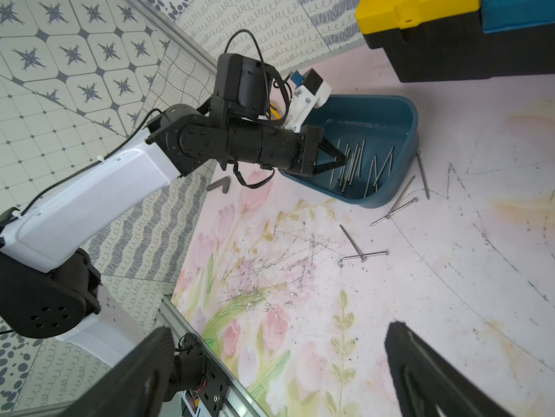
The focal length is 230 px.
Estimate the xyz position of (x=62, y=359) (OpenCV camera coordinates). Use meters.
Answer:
(-0.566, 0.368, 0.618)

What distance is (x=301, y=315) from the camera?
1.373ft

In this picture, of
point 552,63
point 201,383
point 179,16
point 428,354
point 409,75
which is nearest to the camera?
point 428,354

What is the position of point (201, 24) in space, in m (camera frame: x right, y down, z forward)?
(-0.214, -0.485, 0.647)

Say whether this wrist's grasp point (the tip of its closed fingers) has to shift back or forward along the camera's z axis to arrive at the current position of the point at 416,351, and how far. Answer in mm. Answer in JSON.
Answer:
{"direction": "back", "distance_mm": 18}

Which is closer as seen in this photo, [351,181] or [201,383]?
[351,181]

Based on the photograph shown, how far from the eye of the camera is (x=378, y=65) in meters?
0.458

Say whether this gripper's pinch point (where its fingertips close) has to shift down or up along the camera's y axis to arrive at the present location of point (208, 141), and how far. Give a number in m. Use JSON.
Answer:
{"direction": "up", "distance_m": 0.125}

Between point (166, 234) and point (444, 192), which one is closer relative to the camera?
point (444, 192)

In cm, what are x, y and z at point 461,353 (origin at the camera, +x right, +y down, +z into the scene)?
(21.0, 15.3, 26.9)

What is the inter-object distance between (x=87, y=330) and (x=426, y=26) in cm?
56.2

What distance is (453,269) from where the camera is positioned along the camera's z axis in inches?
11.61

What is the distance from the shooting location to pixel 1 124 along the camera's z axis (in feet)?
1.614

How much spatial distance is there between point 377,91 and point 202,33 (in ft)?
1.809

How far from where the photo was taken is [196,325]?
61.2 cm

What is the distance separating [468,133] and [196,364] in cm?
63.9

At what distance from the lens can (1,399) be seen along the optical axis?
550mm

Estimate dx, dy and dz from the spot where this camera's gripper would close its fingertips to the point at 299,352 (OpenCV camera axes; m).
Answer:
(0.036, 0.179, 0.305)

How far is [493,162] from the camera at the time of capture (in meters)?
0.296

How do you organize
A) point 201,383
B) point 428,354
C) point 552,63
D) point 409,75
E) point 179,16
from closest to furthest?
point 428,354 < point 552,63 < point 409,75 < point 201,383 < point 179,16

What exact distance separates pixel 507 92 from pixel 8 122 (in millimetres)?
908

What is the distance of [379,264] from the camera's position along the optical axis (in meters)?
0.355

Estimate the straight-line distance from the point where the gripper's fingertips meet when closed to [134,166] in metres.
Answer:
0.249

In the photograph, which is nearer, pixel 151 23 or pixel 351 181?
pixel 351 181

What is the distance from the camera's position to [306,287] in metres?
0.428

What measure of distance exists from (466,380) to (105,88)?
0.814 metres

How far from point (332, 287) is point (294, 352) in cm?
12.6
